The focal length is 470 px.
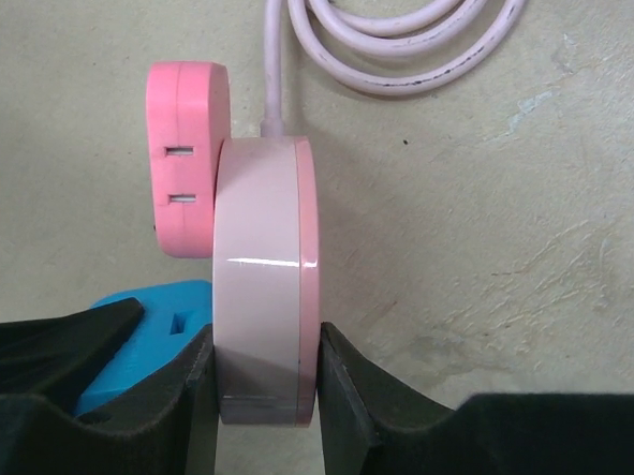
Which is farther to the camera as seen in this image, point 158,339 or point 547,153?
point 547,153

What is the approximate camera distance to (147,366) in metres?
0.15

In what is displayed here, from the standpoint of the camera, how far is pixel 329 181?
0.21 m

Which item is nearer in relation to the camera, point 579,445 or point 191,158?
point 579,445

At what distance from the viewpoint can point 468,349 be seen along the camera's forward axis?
0.21 metres

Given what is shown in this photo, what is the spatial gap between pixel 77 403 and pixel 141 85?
6.28 inches

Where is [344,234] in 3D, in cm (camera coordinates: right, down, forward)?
(1.2, -0.1, 21.4)

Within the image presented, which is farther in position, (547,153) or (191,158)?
(547,153)

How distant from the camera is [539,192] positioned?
0.647 ft

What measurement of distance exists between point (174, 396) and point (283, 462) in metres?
0.17

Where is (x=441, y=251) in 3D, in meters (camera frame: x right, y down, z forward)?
(0.053, 0.006, 0.206)

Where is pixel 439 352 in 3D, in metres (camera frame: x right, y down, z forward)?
(0.053, 0.050, 0.209)

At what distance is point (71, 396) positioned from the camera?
0.13 meters

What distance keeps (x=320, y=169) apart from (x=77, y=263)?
0.466ft

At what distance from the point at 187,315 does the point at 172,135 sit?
79mm

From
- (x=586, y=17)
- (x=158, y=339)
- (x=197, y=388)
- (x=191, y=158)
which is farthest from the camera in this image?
(x=586, y=17)

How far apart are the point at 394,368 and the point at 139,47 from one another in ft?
0.65

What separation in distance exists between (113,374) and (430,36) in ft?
0.59

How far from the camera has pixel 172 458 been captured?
0.236 feet

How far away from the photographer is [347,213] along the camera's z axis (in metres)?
0.21

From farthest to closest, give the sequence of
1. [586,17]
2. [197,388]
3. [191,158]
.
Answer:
[586,17] > [191,158] > [197,388]

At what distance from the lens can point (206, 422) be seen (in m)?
0.11

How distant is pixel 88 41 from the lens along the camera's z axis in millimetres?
234
